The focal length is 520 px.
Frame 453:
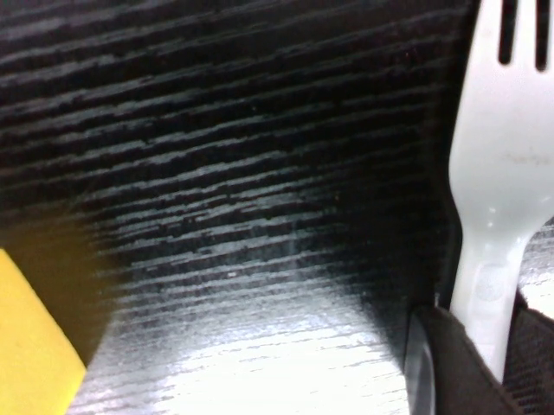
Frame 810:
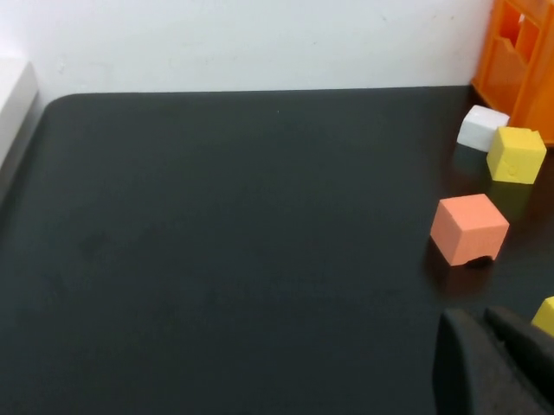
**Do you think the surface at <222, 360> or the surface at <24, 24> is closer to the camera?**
Pretty sure it's the surface at <222, 360>.

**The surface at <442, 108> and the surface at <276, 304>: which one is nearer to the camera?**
The surface at <276, 304> is closer to the camera.

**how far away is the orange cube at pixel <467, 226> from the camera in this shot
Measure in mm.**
The camera is 368 millimeters from the orange cube at pixel <467, 226>.

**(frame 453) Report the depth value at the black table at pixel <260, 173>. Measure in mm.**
Estimated at 107 millimeters.

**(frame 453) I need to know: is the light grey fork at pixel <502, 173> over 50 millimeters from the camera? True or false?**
True.

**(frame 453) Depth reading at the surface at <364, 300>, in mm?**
Its depth is about 116 millimeters.

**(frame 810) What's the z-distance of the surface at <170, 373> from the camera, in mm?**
Around 318 millimeters.

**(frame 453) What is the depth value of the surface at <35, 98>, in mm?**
About 103 millimeters from the camera.

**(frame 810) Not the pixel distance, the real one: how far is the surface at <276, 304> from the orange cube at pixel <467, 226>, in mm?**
Looks like 145 millimeters.

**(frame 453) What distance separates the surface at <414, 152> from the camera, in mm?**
The camera is 105 millimeters from the surface at <414, 152>.

